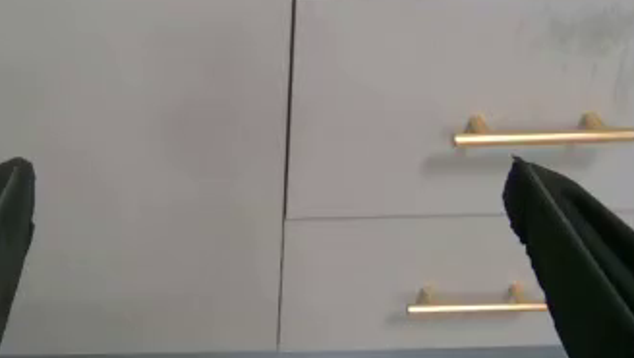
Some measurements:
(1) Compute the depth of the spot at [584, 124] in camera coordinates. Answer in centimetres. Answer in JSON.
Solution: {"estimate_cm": 59.2}
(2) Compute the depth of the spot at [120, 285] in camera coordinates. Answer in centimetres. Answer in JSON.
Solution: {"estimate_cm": 69.1}
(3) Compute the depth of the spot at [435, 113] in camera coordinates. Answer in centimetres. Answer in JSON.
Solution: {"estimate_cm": 56.3}
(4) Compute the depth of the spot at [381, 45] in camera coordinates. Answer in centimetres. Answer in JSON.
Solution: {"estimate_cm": 50.7}
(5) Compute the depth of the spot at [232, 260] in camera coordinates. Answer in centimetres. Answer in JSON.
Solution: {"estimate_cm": 67.3}
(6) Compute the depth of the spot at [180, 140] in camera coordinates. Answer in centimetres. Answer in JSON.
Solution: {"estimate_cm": 54.8}
